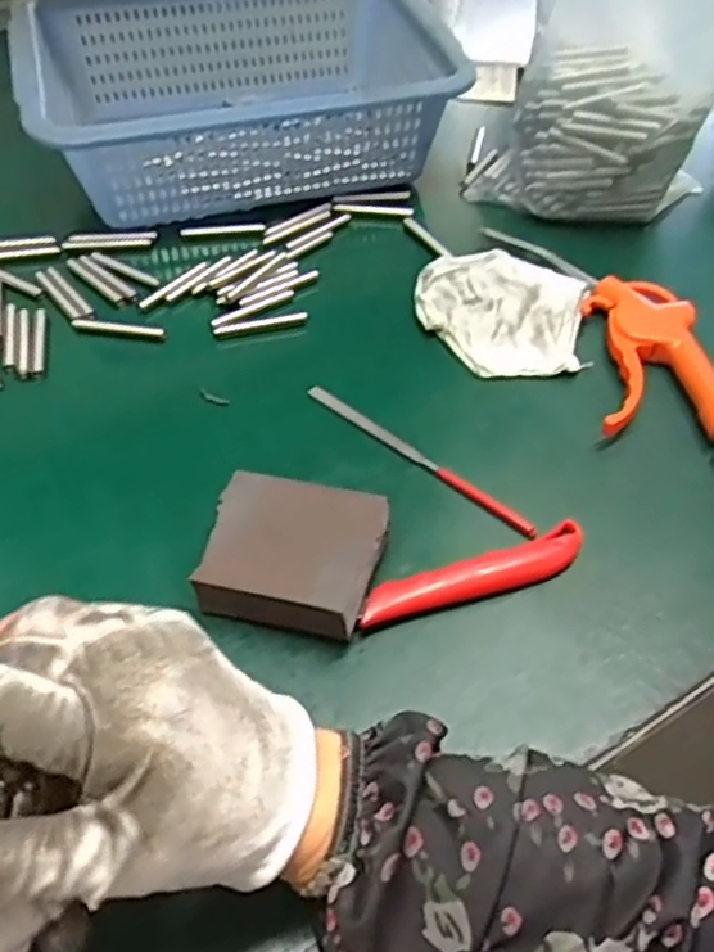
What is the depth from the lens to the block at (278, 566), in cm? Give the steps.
Edges: (208, 536), (375, 572)
Real span across the view ~ 8.1 cm
Span in the image = sqrt((375 - 208)**2 + (572 - 536)**2) = 171 px
Focal length ~ 820 px
Depth = focal length * real span / span in the image = 820 * 8.1 / 171 = 38.8 cm
